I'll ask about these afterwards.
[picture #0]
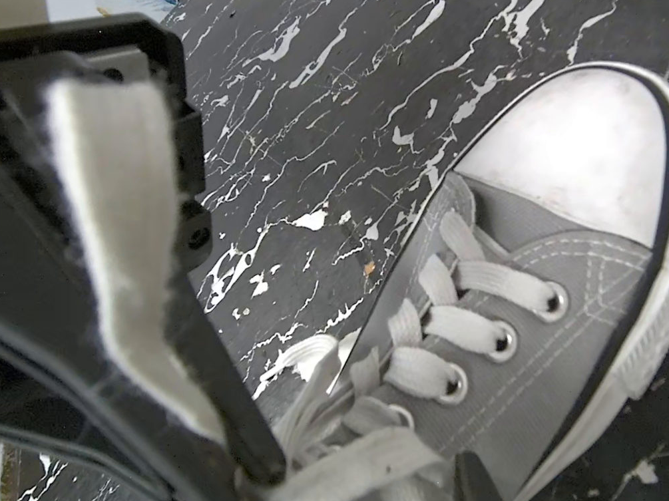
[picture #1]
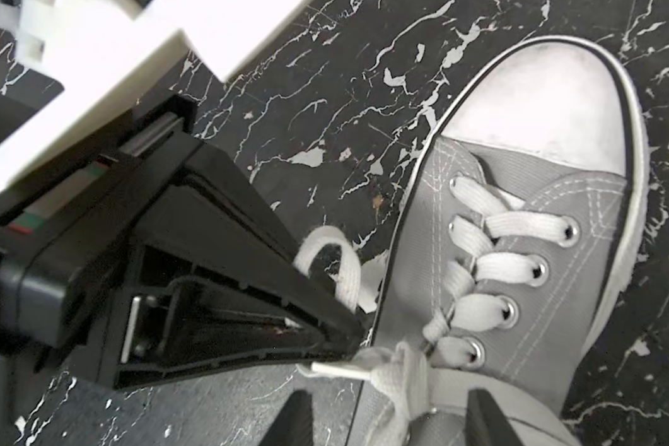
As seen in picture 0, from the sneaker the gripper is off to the left.
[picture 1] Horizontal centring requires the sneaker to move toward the left.
